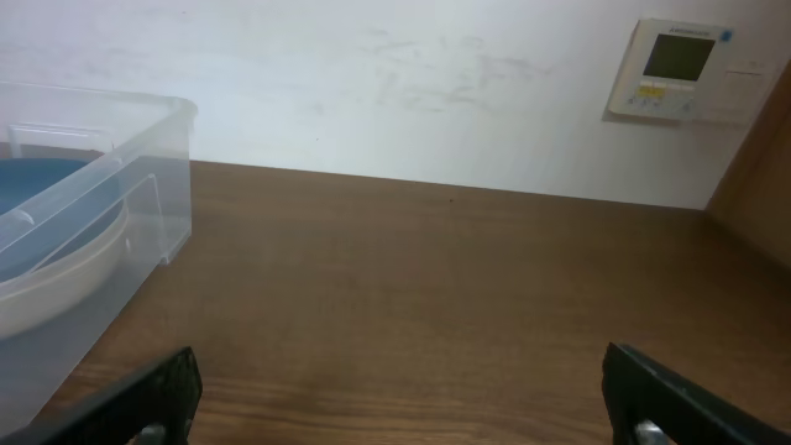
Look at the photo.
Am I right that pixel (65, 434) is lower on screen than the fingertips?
Yes.
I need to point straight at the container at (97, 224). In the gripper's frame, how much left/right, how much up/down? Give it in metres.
Left 0.199 metres / down 0.041 metres.
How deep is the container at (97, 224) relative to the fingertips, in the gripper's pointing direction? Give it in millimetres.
168 millimetres.
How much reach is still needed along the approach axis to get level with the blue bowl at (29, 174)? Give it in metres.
0.278 metres.
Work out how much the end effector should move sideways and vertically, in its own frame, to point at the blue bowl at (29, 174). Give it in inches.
Left 13.3 inches / down 1.7 inches.
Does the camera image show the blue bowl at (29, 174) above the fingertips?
Yes.
